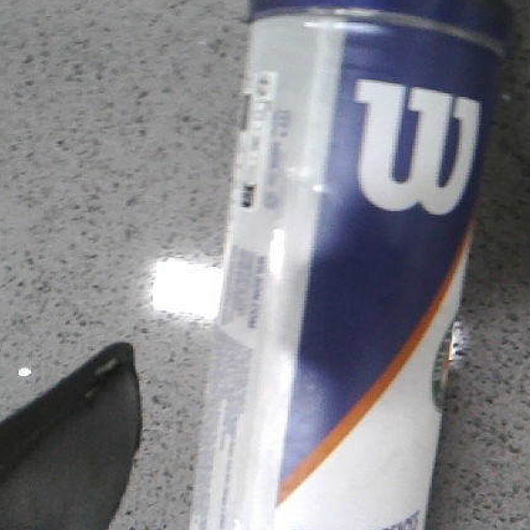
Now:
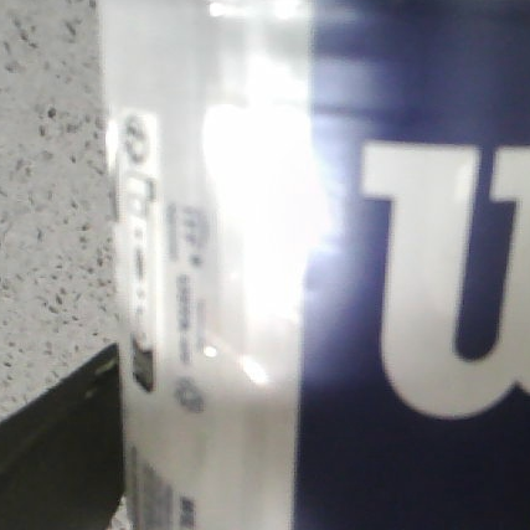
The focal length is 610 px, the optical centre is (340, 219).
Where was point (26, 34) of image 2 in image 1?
[176, 71]
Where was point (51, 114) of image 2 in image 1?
[184, 119]
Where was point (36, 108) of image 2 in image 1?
[175, 115]
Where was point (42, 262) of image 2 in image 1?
[163, 213]
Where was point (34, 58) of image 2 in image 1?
[178, 86]
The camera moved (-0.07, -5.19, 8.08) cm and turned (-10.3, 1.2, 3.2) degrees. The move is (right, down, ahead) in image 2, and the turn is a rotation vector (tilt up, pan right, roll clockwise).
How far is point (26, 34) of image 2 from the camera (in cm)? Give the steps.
Same point in image 1: (176, 71)
Lens distortion: small
With the camera's turn undone = (176, 71) rotated by (10.3, -1.2, -3.2) degrees = (140, -42)
Disparity in x = 140 − 26 = 114 px
Pixels from centre = 140 − 340 = -200 px
Depth = (focal length × move right − pixels from centre × move ahead) ÷ disparity = (610 × (-0.07) − (-200) × 8.08) ÷ 114 = (-42.7 − (-1616)) ÷ 114 = 1573.3 ÷ 114 = 13.8 cm
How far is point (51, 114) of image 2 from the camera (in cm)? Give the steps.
Same point in image 1: (184, 119)
Lens distortion: small
With the camera's turn undone = (184, 119) rotated by (10.3, -1.2, -3.2) degrees = (154, 11)
Disparity in x = 154 − 51 = 103 px
Pixels from centre = 154 − 340 = -186 px
Depth = (focal length × move right − pixels from centre × move ahead) ÷ disparity = (610 × (-0.07) − (-186) × 8.08) ÷ 103 = (-42.7 − (-1502.88)) ÷ 103 = 1460.18 ÷ 103 = 14.2 cm
